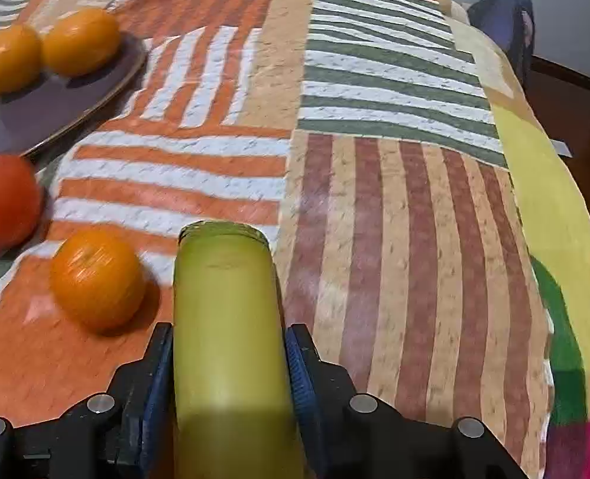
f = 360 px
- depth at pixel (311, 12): 26 centimetres.
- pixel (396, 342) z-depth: 13 centimetres.
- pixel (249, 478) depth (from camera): 8 centimetres.
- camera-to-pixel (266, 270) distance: 12 centimetres.
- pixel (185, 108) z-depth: 20 centimetres.
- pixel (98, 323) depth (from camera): 11 centimetres.
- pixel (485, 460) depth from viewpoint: 6 centimetres.
